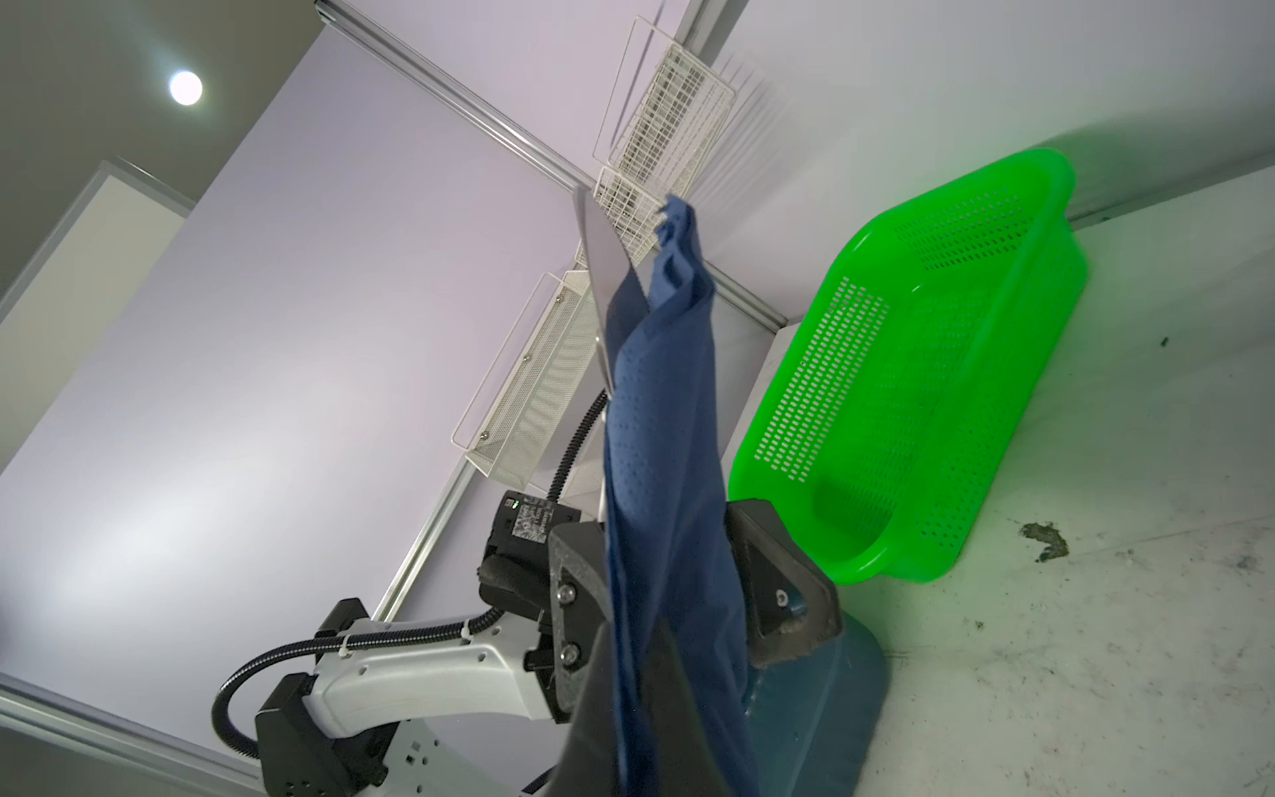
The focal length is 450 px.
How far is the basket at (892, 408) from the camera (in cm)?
47.7
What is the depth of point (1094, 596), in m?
0.277
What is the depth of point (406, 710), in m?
0.332
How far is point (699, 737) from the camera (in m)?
0.064
